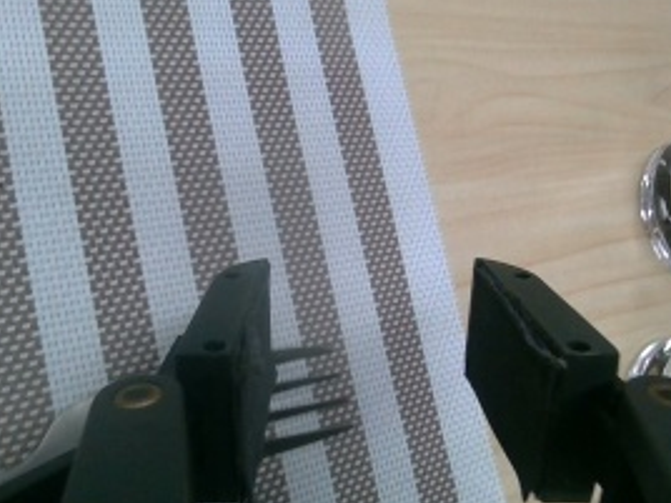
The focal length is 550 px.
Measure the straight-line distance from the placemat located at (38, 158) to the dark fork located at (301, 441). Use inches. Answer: 3 in
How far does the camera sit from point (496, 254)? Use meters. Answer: 0.17 m
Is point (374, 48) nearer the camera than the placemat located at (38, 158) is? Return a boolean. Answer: False
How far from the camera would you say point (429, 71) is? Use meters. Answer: 0.17 m
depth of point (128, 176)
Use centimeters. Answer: 12 cm
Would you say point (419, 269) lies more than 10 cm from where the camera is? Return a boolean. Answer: True
